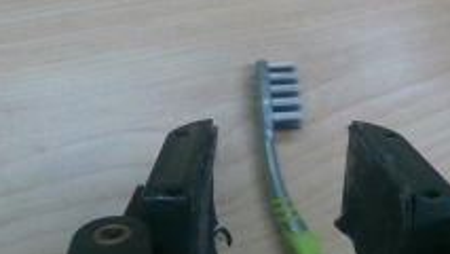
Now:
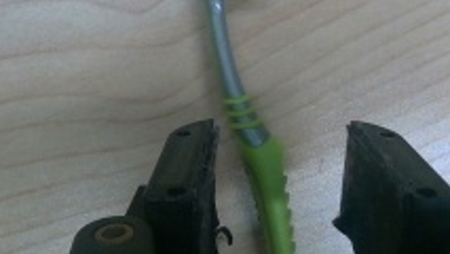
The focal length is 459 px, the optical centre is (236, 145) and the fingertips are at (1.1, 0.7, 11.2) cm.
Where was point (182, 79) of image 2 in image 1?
[239, 189]
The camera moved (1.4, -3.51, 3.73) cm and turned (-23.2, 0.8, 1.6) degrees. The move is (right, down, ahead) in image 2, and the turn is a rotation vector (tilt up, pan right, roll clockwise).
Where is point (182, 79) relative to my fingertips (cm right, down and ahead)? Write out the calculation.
Same point in image 1: (239, 189)
Lens distortion: small
With the camera's turn undone = (239, 189) rotated by (23.2, -0.8, -1.6) degrees = (231, -2)
Disparity in y = -2 - 79 = -81 px
Pixels from centre = -2 - 145 = -147 px
Depth = (focal length × move down - pixels from centre × move ahead) / disparity = (459 × (-3.51) - (-147) × 3.73) / (-81) = (-1611.09 - (-548.31)) / (-81) = -1062.78 / (-81) = 13.1 cm
Right of the camera = (x - centre x) × depth / focal length = (182 - 236) × 13.1 / 459 = -1.5 cm
Down from the camera = (y - centre y) × depth / focal length = (79 - 145) × 13.1 / 459 = -1.9 cm
Offset = (right, down, depth) - fingertips = (-1.5, -1.9, 13.1) - (1.1, 0.7, 11.2) = (-2.6, -2.6, 1.9) cm
Would closing now pinch that exact spot? no
